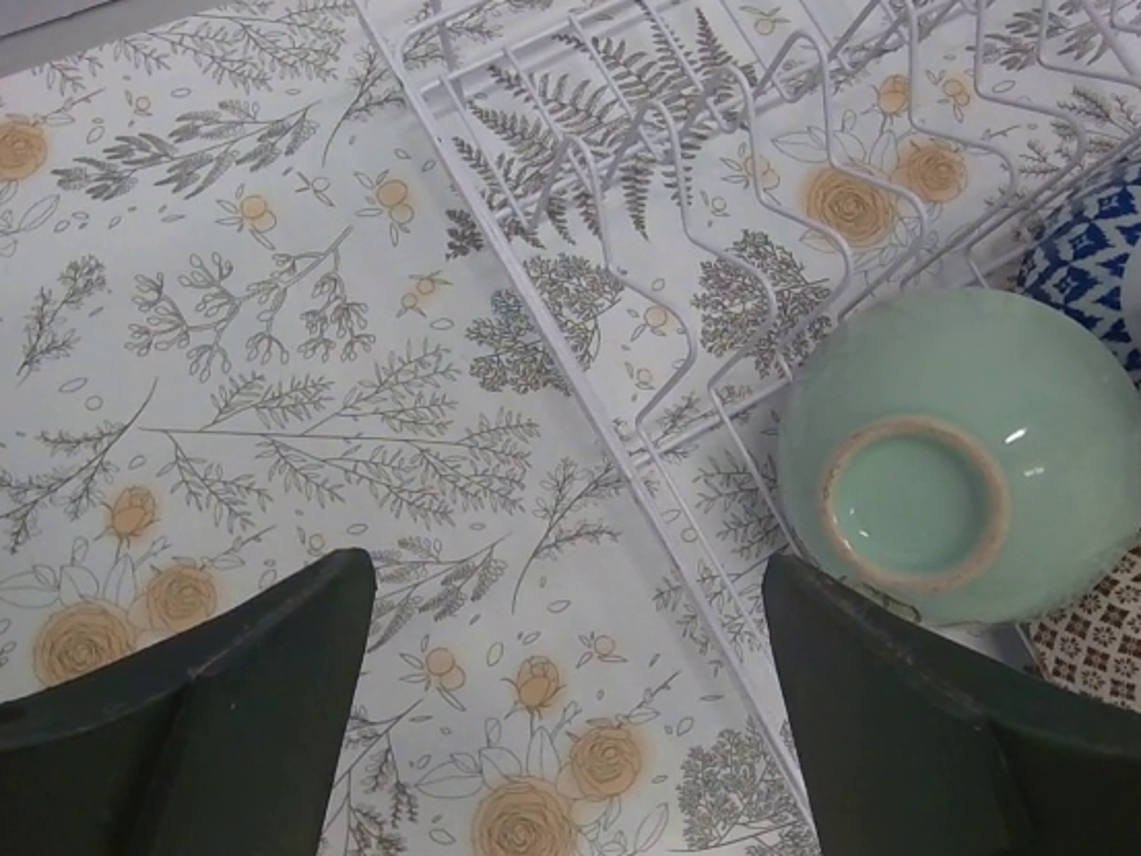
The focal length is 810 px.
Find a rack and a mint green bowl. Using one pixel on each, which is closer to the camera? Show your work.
Rack: at (587, 120), depth ≈ 34.6 cm
Mint green bowl: at (968, 446), depth ≈ 22.2 cm
Depths: 22.2 < 34.6
Closer to the camera: mint green bowl
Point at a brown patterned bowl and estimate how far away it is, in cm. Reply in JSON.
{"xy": [1111, 646], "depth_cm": 25.7}
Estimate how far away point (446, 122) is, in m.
0.345
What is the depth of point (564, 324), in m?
0.334
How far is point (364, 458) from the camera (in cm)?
32.4
